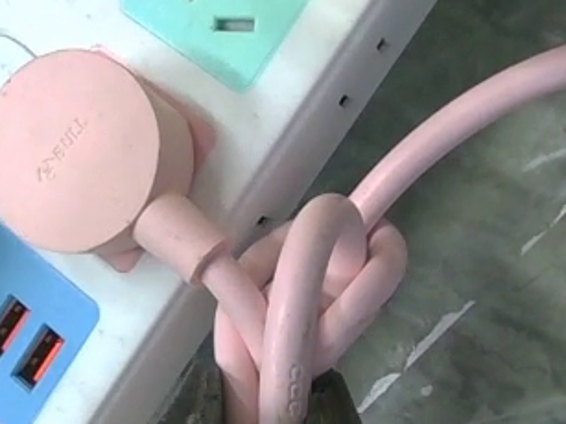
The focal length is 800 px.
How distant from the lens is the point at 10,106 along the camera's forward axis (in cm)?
14.8

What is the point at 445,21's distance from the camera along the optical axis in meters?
0.199

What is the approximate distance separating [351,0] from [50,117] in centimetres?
5.8

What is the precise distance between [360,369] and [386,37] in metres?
0.089

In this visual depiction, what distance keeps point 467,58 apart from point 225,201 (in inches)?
3.12

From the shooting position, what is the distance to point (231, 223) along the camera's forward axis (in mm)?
152

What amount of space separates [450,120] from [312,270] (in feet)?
0.178

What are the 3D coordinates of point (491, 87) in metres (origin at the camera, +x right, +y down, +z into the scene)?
(0.040, -0.024, 0.156)

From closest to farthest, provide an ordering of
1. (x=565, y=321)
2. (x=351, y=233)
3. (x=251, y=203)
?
(x=351, y=233) < (x=251, y=203) < (x=565, y=321)

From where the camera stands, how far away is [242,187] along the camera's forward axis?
15.1cm

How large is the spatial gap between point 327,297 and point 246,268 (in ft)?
0.055

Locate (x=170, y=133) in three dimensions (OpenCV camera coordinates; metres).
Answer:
(-0.020, -0.014, 0.144)

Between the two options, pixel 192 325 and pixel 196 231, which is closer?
pixel 196 231

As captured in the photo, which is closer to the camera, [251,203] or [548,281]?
[251,203]

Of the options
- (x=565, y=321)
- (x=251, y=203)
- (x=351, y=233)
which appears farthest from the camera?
(x=565, y=321)

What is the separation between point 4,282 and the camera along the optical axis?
167 millimetres

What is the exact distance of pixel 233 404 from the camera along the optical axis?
0.404ft

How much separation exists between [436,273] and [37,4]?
109mm

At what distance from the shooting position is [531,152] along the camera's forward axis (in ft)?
0.611

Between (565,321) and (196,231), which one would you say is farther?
(565,321)

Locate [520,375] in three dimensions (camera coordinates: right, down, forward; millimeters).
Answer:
(56, 38, 184)

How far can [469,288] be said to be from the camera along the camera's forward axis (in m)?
0.192

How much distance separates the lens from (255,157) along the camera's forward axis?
15.0 cm
